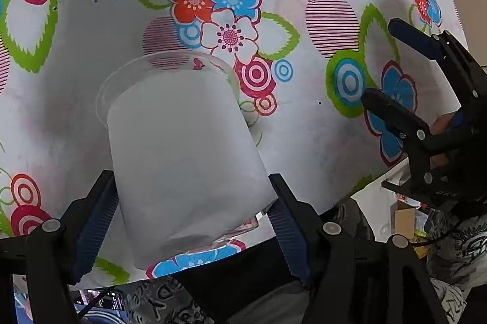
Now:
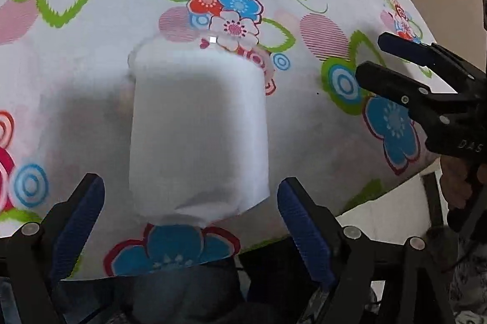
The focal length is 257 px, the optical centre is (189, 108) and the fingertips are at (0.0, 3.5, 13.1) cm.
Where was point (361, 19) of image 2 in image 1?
out of view
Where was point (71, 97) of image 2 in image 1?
[79, 147]
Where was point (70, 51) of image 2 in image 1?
[60, 97]
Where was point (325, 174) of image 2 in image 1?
[319, 182]
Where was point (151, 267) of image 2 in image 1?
[180, 270]
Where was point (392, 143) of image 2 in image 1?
[389, 136]
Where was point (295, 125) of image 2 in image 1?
[294, 142]
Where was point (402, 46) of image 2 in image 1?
[412, 36]
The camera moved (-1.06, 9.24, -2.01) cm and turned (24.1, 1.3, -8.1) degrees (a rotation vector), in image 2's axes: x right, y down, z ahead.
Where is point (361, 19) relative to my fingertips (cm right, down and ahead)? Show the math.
Same point in image 1: out of view, so can't triangulate
Depth by eye: about 23.1 cm
Right of the camera: about 19.5 cm
Down from the camera: about -10.0 cm
Offset = (right, down, depth) - fingertips = (19.5, -10.0, 23.1) - (0.0, 3.5, 13.1) = (19.5, -13.5, 10.0) cm
Between the fingers? no
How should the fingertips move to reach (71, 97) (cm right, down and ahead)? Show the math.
Same point in image 1: (79, 147)
Lens distortion: small
With the camera's turn undone = (79, 147) rotated by (-24.1, -1.3, 8.1) degrees = (40, 253)
Shift in y = 253 - 97 = 156 px
Pixels from centre = 253 - 108 = 145 px
Depth = (focal length * move down - pixels from centre * move ahead) / shift = (257 * 9.24 - 145 * (-2.01)) / 156 = (2374.68 - (-291.45)) / 156 = 2666.13 / 156 = 17.1 cm
Right of the camera: about -8.4 cm
Down from the camera: about -0.8 cm
Offset = (right, down, depth) - fingertips = (-8.4, -0.8, 17.1) - (0.0, 3.5, 13.1) = (-8.4, -4.3, 4.0) cm
Between the fingers? no
